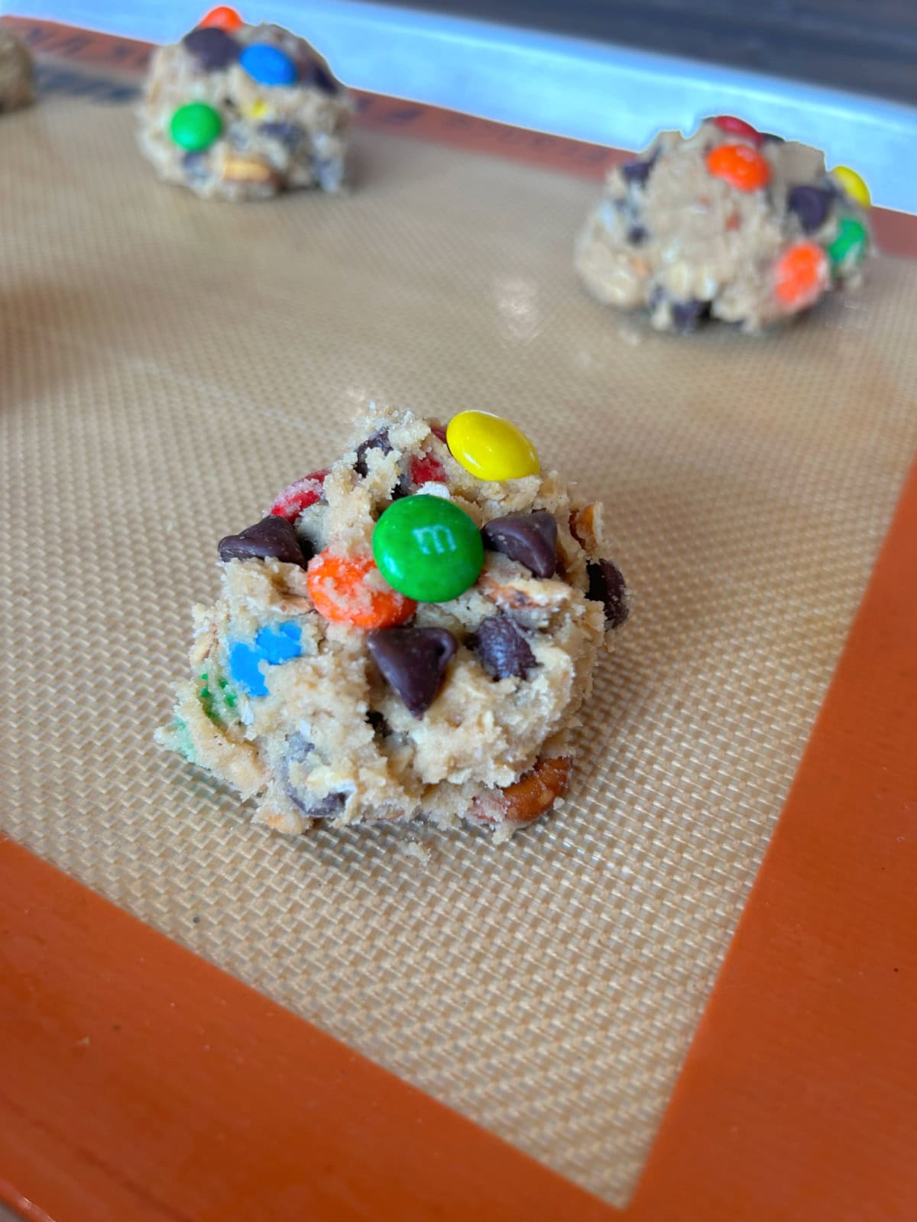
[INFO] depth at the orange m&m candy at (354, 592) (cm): 18.1
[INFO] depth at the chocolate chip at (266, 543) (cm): 18.8
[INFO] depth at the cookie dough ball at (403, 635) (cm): 17.9
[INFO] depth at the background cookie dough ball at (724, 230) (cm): 28.1
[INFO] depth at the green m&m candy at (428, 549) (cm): 17.9
